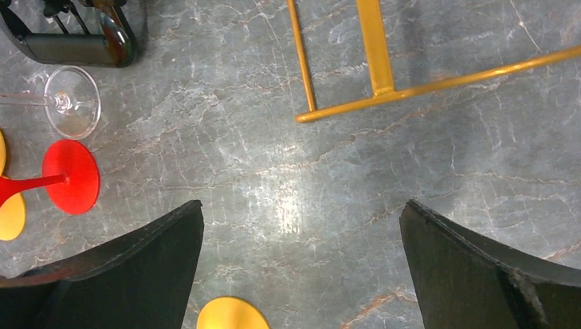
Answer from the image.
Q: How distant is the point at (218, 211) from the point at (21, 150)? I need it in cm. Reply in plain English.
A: Measured point to point, the point at (21, 150) and the point at (218, 211) are 23.7 cm apart.
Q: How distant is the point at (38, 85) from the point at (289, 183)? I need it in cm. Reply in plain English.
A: Measured point to point, the point at (289, 183) and the point at (38, 85) are 27.6 cm apart.
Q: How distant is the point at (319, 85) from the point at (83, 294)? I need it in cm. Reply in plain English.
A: Measured point to point, the point at (83, 294) and the point at (319, 85) are 20.8 cm apart.
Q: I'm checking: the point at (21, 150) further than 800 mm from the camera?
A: nope
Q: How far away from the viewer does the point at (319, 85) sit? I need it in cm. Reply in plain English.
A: The point at (319, 85) appears at a camera distance of 25.0 cm.
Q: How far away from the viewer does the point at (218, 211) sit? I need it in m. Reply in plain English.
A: The camera is separated from the point at (218, 211) by 0.292 m.
